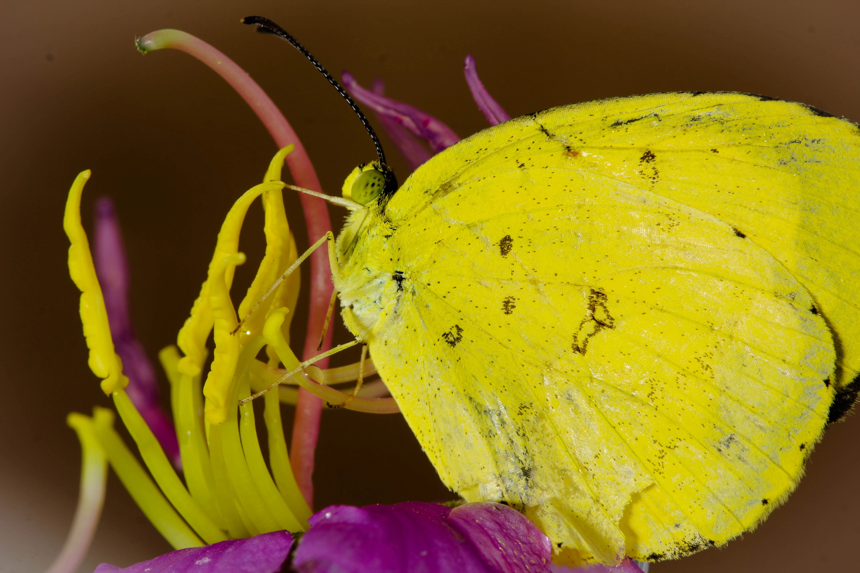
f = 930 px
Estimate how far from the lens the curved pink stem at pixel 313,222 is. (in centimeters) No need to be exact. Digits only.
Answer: 4
